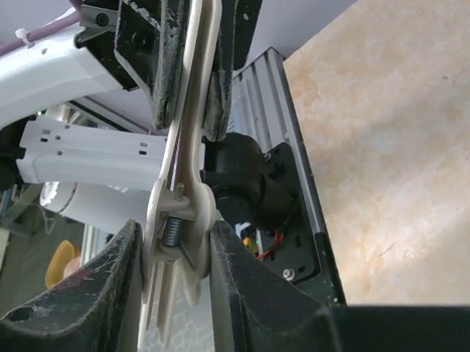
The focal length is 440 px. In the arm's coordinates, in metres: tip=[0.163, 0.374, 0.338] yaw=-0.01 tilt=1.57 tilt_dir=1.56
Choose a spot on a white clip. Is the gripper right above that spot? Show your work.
White clip: pixel (21, 33)
Spot straight below the gripper: (181, 226)
Gap right in the picture ≈ -0.140 m
Gap up in the picture ≈ 0.226 m
Picture right, in the arm's axes = (cos(yaw), sin(yaw)) = (cos(-0.01), sin(-0.01)) = (1.000, -0.010)
Picture up, in the arm's axes = (-sin(yaw), cos(yaw)) = (0.010, 1.000)
Move = gap right · picture right + gap up · picture up = -0.140 · (1.000, -0.010) + 0.226 · (0.010, 1.000) = (-0.138, 0.227) m
Goal = tip + move = (0.163, 0.374) + (-0.138, 0.227) = (0.025, 0.601) m
Length of the move = √((-0.138)² + 0.227²) = 0.266 m
Lined up (within 0.02 m)? 0.266 ≥ 0.02, so no
